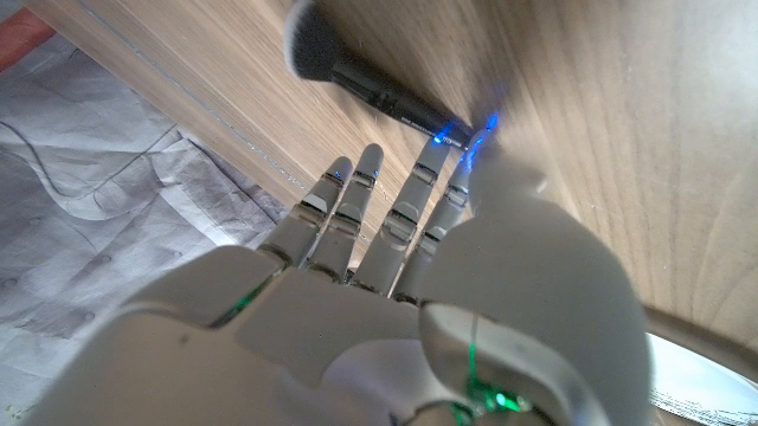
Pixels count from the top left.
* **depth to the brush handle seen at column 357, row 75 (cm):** 14
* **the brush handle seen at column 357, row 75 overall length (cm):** 8
